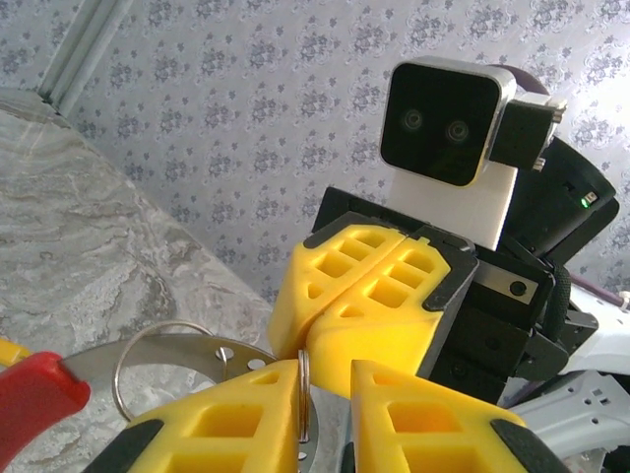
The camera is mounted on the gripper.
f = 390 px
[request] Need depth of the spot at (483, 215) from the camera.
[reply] Approximately 6.1 inches.
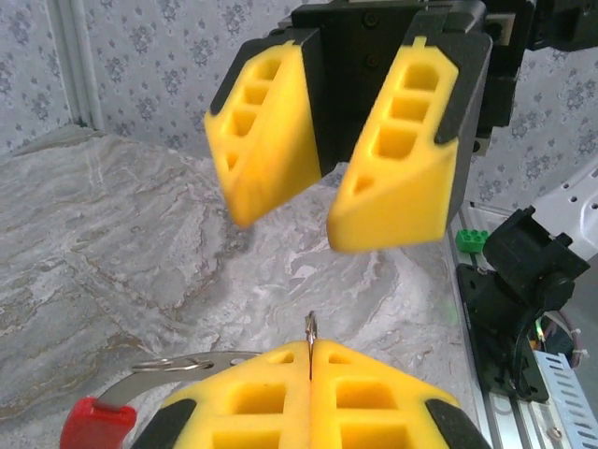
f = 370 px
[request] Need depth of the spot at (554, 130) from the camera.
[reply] Approximately 24.1 inches.
